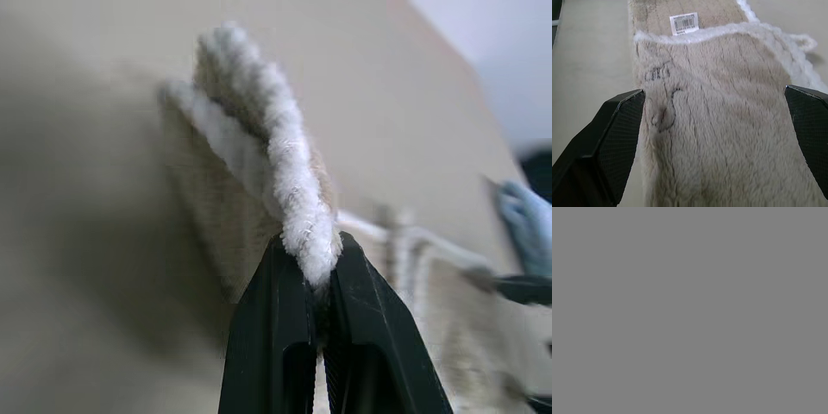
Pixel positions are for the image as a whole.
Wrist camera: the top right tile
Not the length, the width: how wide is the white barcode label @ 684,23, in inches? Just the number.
0.6
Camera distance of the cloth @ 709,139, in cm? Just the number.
10.3
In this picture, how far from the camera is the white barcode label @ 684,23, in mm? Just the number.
162
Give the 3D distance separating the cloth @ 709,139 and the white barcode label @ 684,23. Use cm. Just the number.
9.6
